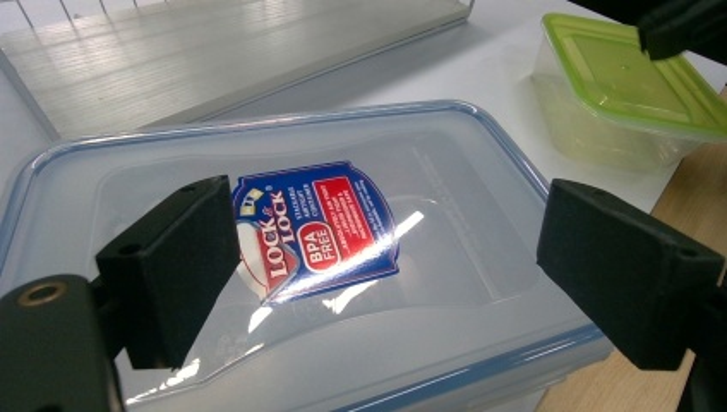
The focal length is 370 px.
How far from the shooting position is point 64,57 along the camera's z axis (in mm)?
259

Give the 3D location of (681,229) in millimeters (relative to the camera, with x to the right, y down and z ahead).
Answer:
(215, 15, 250)

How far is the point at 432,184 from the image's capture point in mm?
243

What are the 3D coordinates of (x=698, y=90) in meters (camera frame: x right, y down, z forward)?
(0.269, -0.093, 0.297)

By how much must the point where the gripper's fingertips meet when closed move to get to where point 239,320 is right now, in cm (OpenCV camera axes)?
(-6.1, 5.6, 6.0)

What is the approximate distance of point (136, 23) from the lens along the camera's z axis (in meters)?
0.299

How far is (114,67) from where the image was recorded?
25.8 centimetres

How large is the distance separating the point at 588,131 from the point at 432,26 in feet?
0.590

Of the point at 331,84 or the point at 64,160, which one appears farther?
the point at 331,84

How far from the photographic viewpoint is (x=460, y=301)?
19.1 cm

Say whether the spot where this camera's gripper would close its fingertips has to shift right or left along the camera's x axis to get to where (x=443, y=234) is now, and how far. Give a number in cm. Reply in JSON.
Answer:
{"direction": "right", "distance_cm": 4.2}

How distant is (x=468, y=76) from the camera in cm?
33.8

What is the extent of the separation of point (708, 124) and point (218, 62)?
359 mm

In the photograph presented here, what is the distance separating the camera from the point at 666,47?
250mm

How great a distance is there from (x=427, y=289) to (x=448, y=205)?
0.062 metres

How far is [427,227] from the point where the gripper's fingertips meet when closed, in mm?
117

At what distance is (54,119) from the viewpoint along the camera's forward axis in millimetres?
220

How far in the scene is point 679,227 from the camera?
0.821ft

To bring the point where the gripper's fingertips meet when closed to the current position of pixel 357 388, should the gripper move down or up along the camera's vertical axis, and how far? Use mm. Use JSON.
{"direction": "down", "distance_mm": 81}

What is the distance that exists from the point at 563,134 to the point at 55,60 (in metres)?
0.380

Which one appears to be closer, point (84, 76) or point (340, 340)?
point (340, 340)

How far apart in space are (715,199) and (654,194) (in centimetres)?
5.3

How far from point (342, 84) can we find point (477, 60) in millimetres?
146

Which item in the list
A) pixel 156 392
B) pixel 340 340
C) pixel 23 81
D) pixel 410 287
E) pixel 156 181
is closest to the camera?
pixel 156 392

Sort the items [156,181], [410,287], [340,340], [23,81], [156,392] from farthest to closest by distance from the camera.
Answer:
[23,81], [156,181], [410,287], [340,340], [156,392]

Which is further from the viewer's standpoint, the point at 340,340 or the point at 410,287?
the point at 410,287

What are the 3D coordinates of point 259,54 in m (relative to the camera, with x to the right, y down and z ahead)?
(-0.082, -0.119, 0.291)
